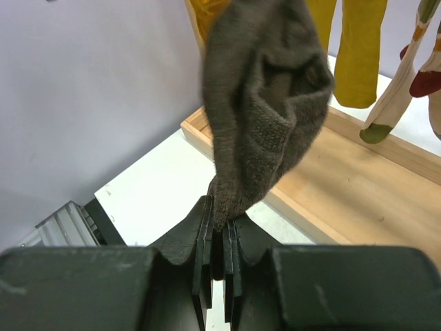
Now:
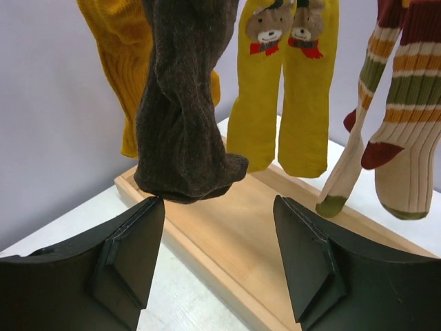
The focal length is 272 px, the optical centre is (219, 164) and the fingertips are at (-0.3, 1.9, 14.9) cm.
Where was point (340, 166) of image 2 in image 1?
[386, 97]
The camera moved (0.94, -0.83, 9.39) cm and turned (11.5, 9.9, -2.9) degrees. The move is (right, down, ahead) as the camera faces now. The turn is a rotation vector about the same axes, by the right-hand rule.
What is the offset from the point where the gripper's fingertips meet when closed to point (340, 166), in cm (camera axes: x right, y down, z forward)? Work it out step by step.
Match in image 1: (386, 97)
Lens distortion: small, but the point shifts too little to triangulate reliably
Estimated depth ≈ 35.9 cm
Right of the camera ≈ 16.2 cm
Down from the camera ≈ 0.3 cm
From the fingertips = (right, down, depth) - fingertips = (16.2, 0.3, 35.9) - (-0.3, 1.9, 14.9) = (16.5, -1.6, 21.0) cm
Between the fingers? no
